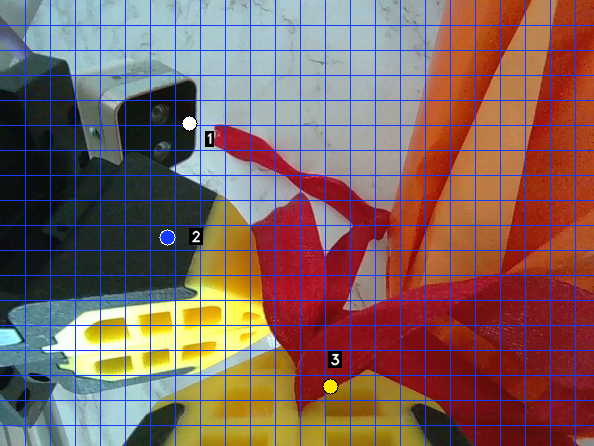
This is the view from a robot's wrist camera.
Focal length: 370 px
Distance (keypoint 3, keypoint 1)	138 mm
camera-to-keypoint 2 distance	95 mm
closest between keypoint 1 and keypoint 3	keypoint 3
